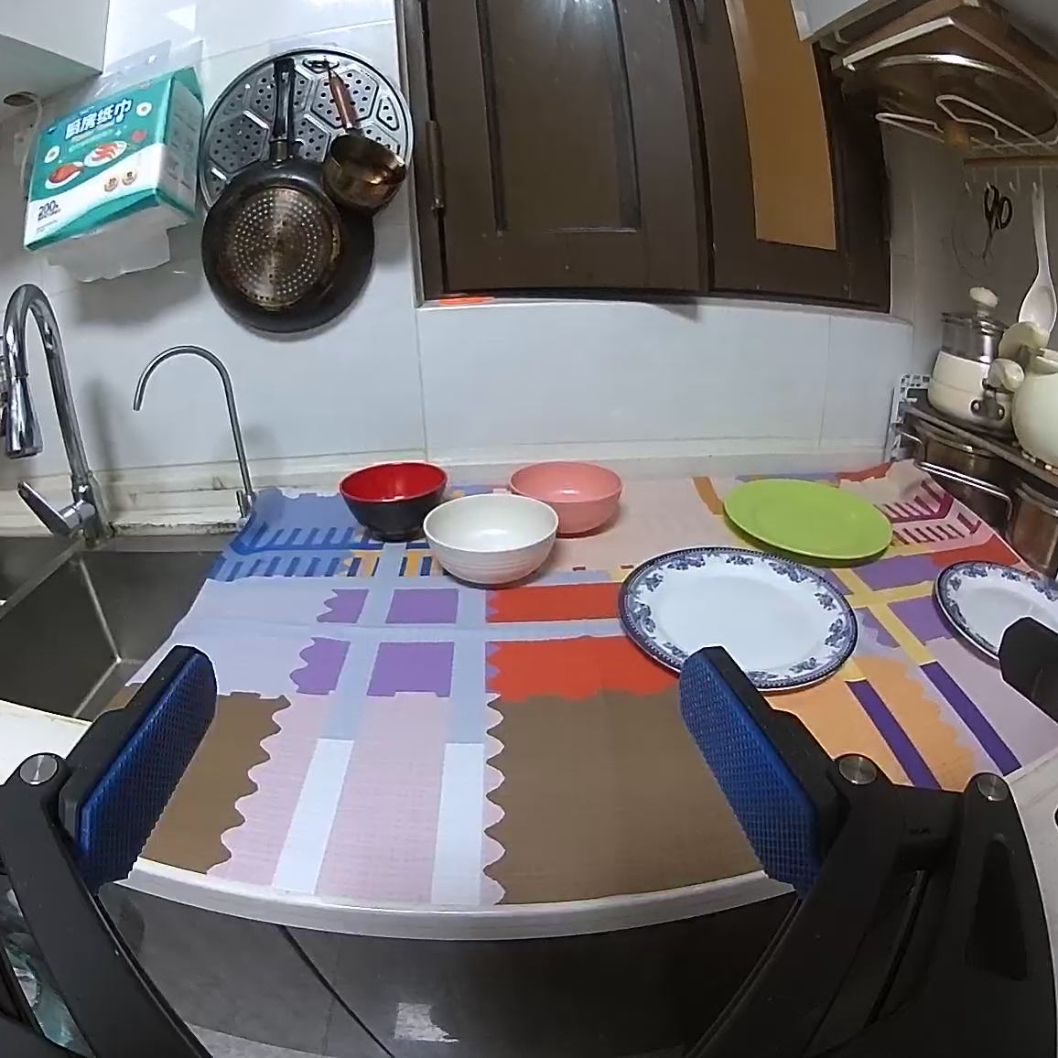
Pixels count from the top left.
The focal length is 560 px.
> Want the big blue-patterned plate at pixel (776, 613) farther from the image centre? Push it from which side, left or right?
left
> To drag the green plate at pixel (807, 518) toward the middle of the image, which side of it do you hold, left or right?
left
